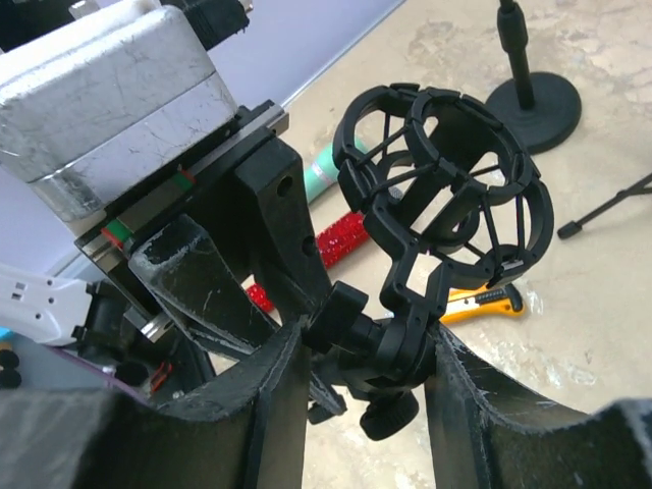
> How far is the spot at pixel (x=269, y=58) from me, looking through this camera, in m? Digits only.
0.728
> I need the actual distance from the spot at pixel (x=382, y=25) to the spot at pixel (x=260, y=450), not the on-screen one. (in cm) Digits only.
73.0
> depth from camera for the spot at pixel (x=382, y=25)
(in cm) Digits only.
68.7
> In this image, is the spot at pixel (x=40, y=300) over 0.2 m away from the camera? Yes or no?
yes
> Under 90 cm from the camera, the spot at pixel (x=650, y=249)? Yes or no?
yes
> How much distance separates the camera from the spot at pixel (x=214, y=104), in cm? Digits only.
9.4
